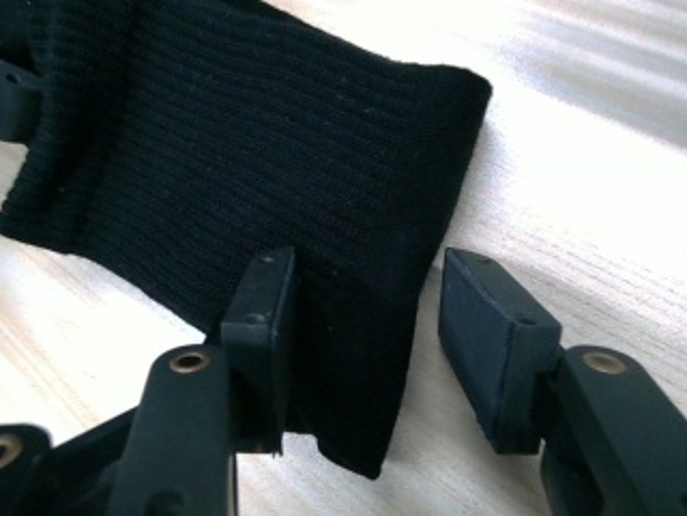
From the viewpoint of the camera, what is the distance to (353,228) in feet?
0.314

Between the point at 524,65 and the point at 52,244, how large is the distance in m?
0.137

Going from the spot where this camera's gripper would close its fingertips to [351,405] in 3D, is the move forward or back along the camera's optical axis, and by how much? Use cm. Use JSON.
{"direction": "back", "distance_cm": 2.0}

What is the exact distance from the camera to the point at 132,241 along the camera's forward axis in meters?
0.118

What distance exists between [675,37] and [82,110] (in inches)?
5.91

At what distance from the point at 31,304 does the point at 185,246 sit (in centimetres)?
8.0

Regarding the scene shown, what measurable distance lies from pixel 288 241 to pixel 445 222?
3.3 centimetres

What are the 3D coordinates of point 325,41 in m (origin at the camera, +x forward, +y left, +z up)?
(0.100, 0.004, 0.046)

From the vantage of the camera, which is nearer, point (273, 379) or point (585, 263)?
point (273, 379)

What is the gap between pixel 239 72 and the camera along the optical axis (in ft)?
0.359

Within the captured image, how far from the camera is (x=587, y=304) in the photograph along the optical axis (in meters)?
0.104

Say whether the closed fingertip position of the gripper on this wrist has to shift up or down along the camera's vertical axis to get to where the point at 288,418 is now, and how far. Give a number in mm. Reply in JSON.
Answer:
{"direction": "down", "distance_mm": 27}

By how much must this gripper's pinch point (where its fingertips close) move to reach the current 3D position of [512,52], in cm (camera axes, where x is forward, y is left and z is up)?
(0.6, -3.7, 5.8)

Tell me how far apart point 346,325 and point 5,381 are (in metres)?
0.127

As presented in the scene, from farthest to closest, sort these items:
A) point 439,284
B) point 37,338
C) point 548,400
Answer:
point 37,338, point 439,284, point 548,400

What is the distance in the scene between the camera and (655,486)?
0.049m

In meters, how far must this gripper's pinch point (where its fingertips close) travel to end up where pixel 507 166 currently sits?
0.045

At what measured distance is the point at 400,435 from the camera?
4.19 inches

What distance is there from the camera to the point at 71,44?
12.1 cm

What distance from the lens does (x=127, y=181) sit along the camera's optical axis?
0.121m

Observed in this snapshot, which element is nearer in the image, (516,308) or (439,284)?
(516,308)

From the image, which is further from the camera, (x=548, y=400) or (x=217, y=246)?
(x=217, y=246)

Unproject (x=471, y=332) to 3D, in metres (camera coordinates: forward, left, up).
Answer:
(0.081, -0.022, -0.013)

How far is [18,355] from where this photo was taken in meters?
0.149

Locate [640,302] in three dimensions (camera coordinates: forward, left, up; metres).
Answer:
(0.101, -0.064, -0.009)

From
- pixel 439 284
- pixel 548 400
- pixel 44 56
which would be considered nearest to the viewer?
pixel 548 400

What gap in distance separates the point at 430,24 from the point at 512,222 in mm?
59
